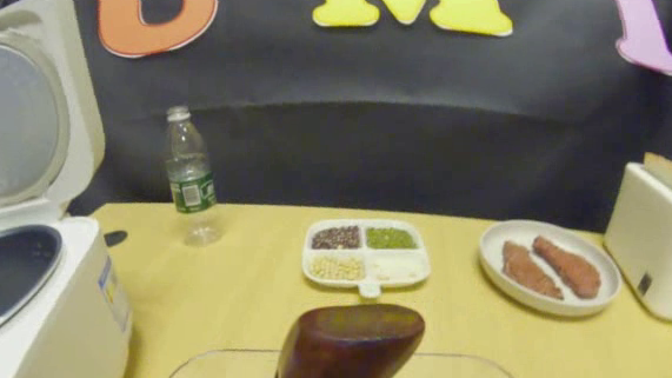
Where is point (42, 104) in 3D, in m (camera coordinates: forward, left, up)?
(0.238, 0.235, 0.102)

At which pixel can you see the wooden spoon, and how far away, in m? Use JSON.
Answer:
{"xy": [339, 369], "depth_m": 0.074}

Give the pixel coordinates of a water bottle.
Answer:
(190, 174)

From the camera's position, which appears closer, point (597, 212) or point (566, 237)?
point (566, 237)

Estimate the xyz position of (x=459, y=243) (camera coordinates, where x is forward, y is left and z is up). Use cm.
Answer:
(52.9, -18.2, -8.3)

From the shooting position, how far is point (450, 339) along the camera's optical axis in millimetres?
335

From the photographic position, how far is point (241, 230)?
0.58 metres

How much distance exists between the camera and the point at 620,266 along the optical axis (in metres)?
0.44

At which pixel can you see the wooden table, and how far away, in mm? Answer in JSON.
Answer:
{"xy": [243, 292], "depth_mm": 417}

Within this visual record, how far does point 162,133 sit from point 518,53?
708 mm

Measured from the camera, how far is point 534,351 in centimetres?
31.1

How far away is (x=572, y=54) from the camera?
22.81 inches

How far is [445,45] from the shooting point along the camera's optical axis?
625 millimetres

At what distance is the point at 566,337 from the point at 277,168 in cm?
57.8

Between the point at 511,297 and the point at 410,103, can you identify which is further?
the point at 410,103

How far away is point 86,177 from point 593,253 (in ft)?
2.06

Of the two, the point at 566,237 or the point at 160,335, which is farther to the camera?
the point at 566,237

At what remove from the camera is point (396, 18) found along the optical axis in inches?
24.61

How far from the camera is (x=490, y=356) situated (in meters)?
0.31

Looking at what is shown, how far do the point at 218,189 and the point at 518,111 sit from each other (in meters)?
0.61
